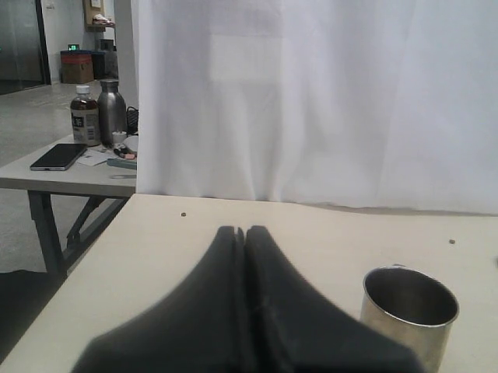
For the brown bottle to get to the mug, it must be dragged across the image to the right.
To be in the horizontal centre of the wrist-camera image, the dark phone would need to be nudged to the right.
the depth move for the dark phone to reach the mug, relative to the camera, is closer
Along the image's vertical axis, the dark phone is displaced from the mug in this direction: up.
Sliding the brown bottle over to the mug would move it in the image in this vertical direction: down.
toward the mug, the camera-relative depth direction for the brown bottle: closer
